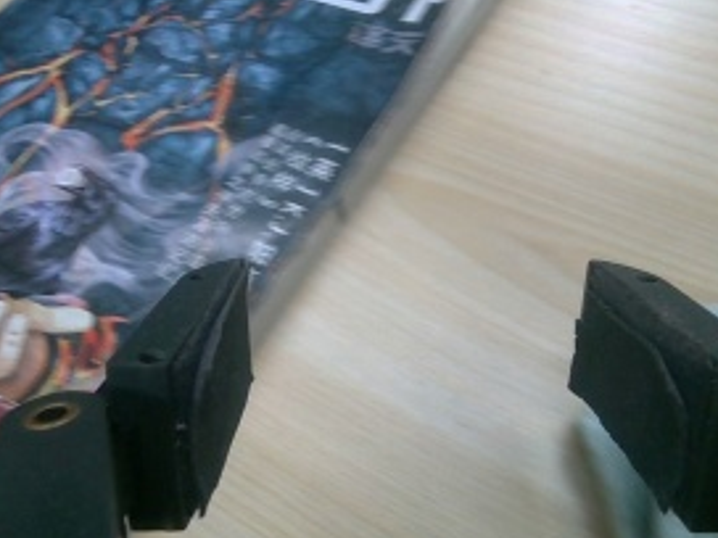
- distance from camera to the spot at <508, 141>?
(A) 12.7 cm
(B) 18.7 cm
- B
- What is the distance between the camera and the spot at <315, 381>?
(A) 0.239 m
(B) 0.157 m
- B
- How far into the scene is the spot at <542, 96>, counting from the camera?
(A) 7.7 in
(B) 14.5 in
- A
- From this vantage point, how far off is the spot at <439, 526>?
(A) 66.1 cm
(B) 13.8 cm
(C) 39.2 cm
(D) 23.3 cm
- B
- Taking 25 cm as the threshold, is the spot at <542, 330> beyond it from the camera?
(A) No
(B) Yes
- A
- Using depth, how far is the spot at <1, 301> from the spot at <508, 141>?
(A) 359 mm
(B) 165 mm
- B
